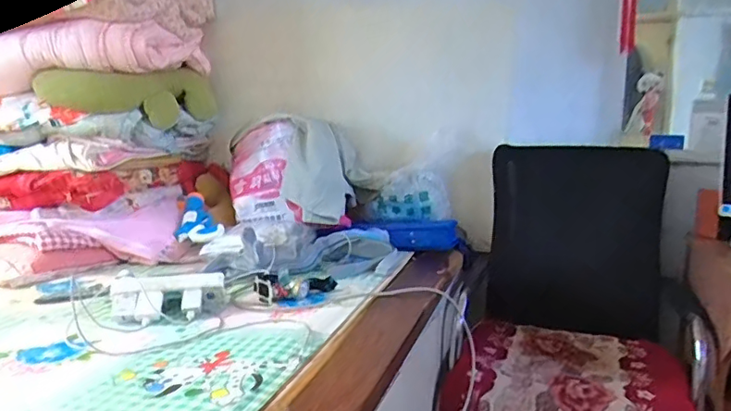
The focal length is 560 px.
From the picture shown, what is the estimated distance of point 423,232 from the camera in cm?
158.6

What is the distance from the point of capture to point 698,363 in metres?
1.196

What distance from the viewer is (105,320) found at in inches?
42.85

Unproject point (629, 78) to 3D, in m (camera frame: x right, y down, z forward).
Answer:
(0.749, -0.361, 1.577)

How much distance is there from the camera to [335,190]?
1645 millimetres

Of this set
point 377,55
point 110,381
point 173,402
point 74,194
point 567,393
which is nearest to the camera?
point 173,402

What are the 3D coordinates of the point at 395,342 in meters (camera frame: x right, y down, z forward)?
(0.051, 0.231, 0.935)

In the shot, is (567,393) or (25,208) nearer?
(567,393)

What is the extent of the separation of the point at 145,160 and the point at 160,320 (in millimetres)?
708

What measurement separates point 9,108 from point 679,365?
189.7 cm

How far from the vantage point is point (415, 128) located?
1.767m

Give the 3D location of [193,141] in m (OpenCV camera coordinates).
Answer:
(-0.569, -0.213, 1.844)

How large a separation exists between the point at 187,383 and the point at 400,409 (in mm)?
561

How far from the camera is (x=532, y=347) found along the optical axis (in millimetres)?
1412

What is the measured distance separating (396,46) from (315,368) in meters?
1.200

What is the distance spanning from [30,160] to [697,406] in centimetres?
175.7

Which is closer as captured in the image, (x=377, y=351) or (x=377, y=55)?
(x=377, y=351)

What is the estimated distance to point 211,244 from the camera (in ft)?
5.116

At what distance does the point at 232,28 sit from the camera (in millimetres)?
2001

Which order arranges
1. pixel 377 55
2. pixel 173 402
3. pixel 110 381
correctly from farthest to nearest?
1. pixel 377 55
2. pixel 110 381
3. pixel 173 402

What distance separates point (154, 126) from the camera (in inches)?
64.28

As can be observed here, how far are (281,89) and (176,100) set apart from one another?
456 millimetres

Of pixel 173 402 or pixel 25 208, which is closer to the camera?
pixel 173 402
